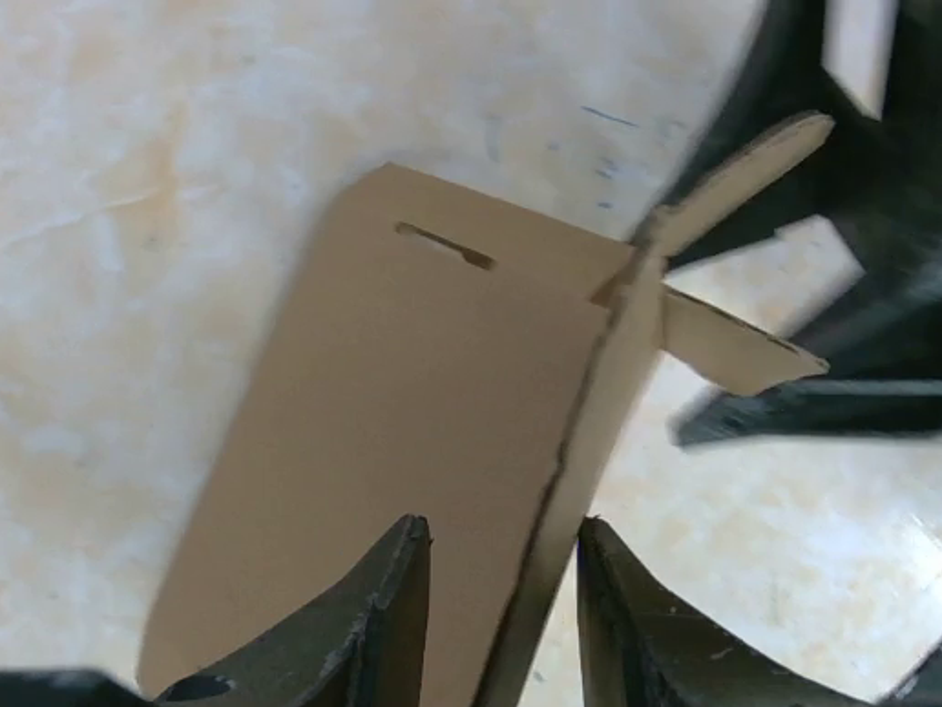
| the plain brown corrugated-cardboard paper box seen at column 422, row 402 left-right relation to gripper | left |
| end effector approach distance the plain brown corrugated-cardboard paper box seen at column 422, row 402 | 0.110 m |
